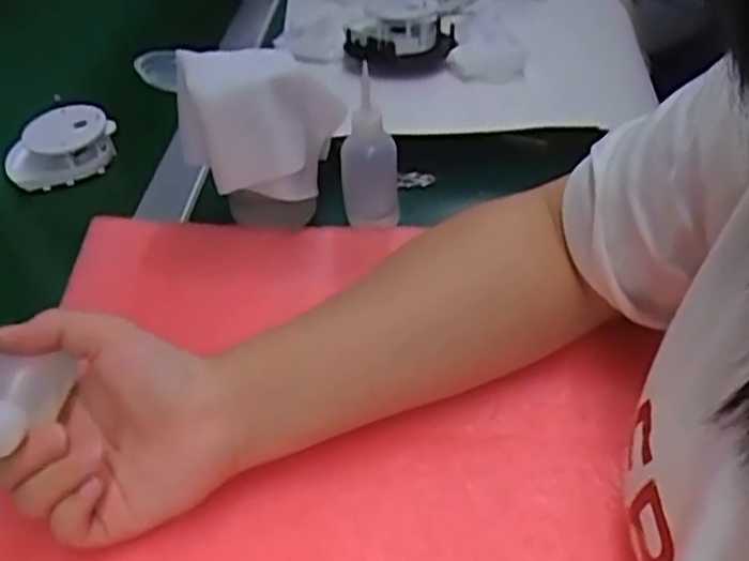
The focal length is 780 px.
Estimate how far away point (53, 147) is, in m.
0.573
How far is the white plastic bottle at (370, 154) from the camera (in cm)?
50.6
